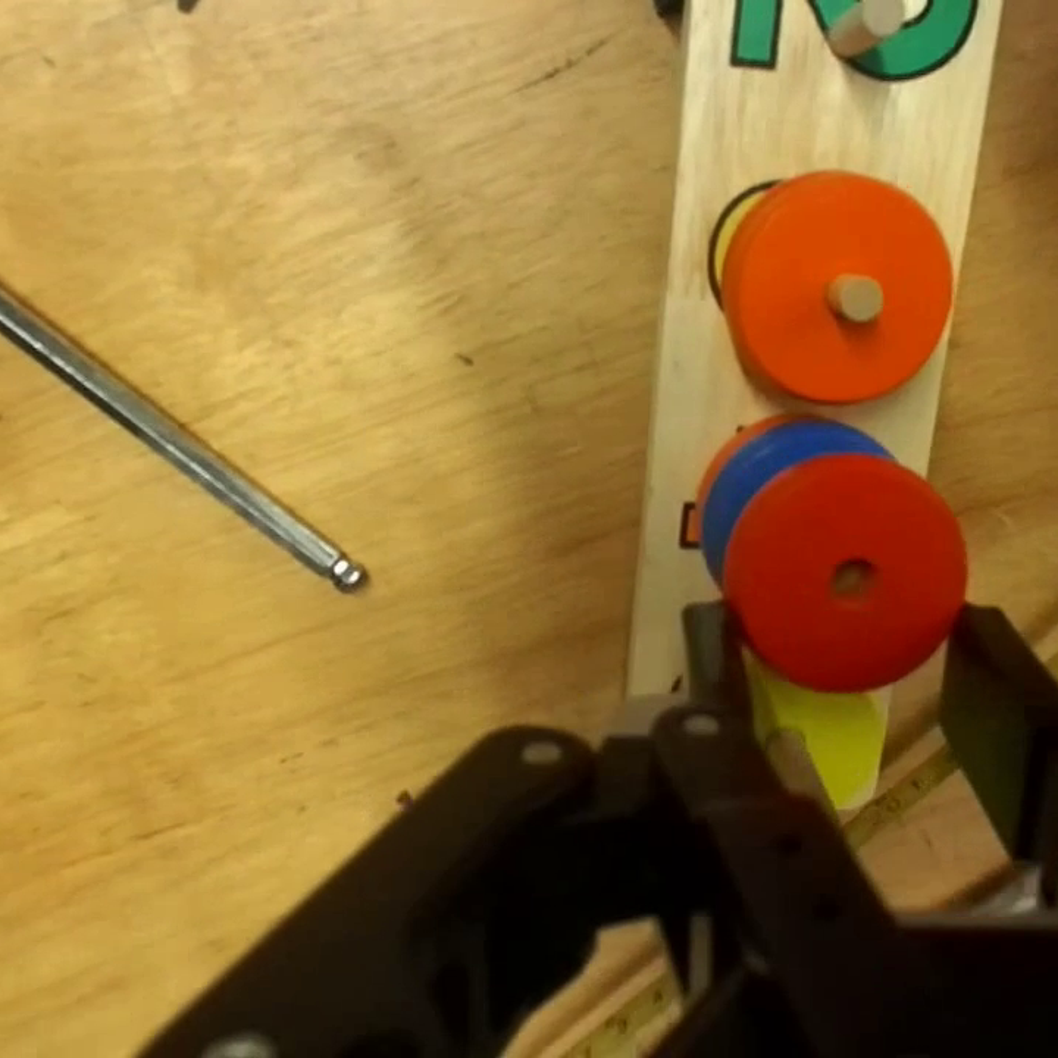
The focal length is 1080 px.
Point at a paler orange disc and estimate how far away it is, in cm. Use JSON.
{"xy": [833, 229], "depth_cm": 17.1}
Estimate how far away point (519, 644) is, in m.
0.226
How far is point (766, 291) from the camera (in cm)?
17.3
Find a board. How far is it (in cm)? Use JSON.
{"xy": [795, 112], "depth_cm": 18.5}
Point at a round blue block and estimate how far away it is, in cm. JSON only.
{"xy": [775, 443], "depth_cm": 17.9}
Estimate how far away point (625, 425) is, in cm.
21.8
